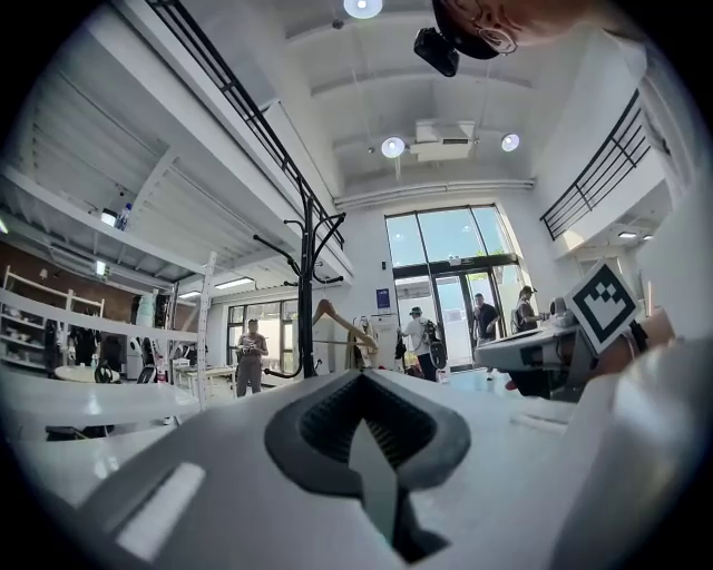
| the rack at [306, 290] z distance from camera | 0.55 meters |
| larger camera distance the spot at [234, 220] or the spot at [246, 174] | The spot at [234, 220] |
